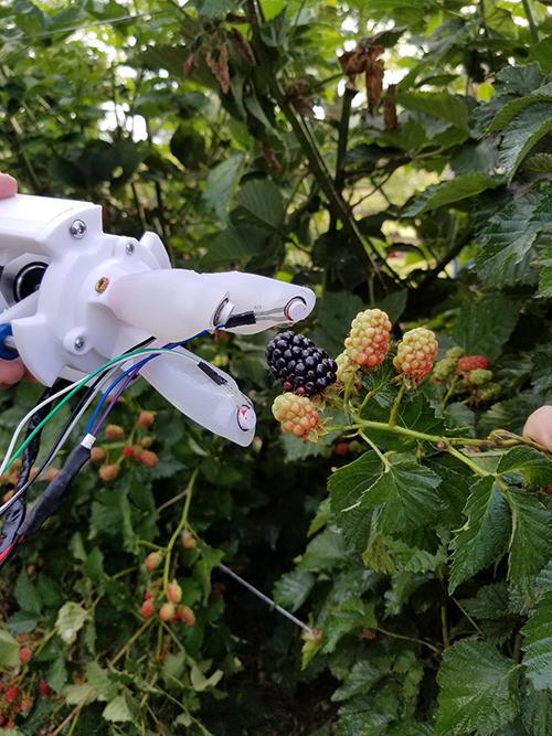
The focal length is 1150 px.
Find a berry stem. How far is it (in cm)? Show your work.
Position in the image: (179, 528)
Edge pixels: (163, 589), (197, 468)
Span in the image = sqrt((197 - 163)^2 + (589 - 468)^2) = 126 px
Physical span ≈ 7.4 cm
Depth = focal length * physical span / span in the image = 1150 * 7.4 / 126 = 67.5 cm
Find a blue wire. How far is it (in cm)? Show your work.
Position in the image: (129, 372)
Edge pixels: (84, 430), (215, 328)
Span in the image = sqrt((215 - 84)^2 + (430 - 328)^2) = 166 px
Physical span ≈ 6.2 cm
Depth = focal length * physical span / span in the image = 1150 * 6.2 / 166 = 43.0 cm
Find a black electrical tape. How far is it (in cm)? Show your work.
Position in the image: (55, 491)
Edge pixels: (23, 535), (86, 447)
Span in the image = sqrt((86 - 23)^2 + (535 - 447)^2) = 108 px
Physical span ≈ 3.9 cm
Depth = focal length * physical span / span in the image = 1150 * 3.9 / 108 = 41.5 cm
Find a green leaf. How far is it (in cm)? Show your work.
Position in the image: (480, 532)
Edge pixels: (452, 593), (492, 478)
Span in the image = sqrt((492 - 452)^2 + (593 - 478)^2) = 122 px
Physical span ≈ 4.2 cm
Depth = focal length * physical span / span in the image = 1150 * 4.2 / 122 = 39.6 cm
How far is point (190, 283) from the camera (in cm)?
40.5
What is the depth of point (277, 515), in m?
0.768
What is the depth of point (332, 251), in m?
0.690
